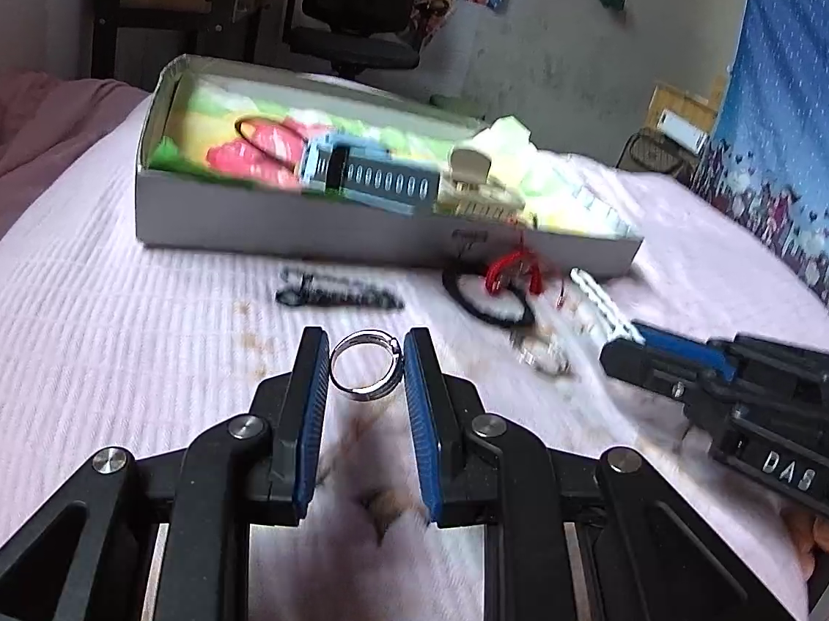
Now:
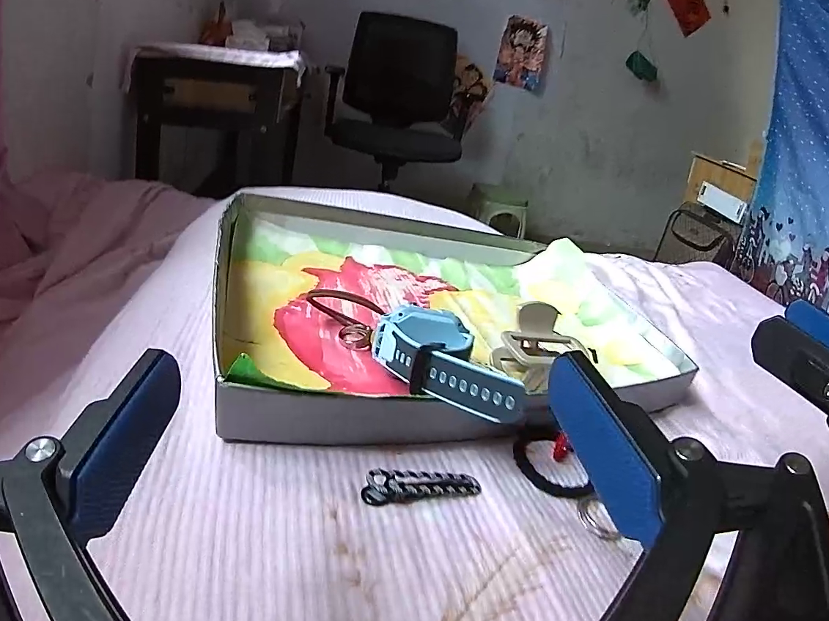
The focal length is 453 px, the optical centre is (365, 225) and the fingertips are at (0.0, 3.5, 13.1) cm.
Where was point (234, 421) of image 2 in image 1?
[151, 217]
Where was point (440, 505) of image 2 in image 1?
[360, 314]
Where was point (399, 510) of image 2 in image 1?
[315, 313]
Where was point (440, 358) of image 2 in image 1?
[356, 157]
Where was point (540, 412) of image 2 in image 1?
[470, 243]
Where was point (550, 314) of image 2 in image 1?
[483, 162]
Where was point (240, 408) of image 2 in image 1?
[157, 201]
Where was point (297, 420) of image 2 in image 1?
[214, 218]
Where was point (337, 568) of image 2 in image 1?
[242, 360]
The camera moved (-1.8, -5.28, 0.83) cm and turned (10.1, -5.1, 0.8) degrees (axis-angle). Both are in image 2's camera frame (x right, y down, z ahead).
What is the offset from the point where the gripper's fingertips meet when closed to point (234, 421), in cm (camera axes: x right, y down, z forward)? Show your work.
Same point in image 1: (151, 217)
Lens distortion: too large to triangulate
Depth by eye ~ 17.5 cm
Right of the camera ~ -5.6 cm
Down from the camera ~ 8.4 cm
From the fingertips = (right, down, depth) - fingertips = (-5.6, 8.4, 17.5) - (0.0, 3.5, 13.1) = (-5.6, 4.9, 4.4) cm
If I closed now, would that point be between the fingertips? no
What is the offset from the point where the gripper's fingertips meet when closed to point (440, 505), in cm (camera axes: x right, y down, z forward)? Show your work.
Same point in image 1: (360, 314)
Lens distortion: too large to triangulate
Depth by eye ~ 16.5 cm
Right of the camera ~ 3.2 cm
Down from the camera ~ 11.9 cm
From the fingertips = (right, down, depth) - fingertips = (3.2, 11.9, 16.5) - (0.0, 3.5, 13.1) = (3.2, 8.4, 3.4) cm
If I closed now, would that point be between the fingertips? no
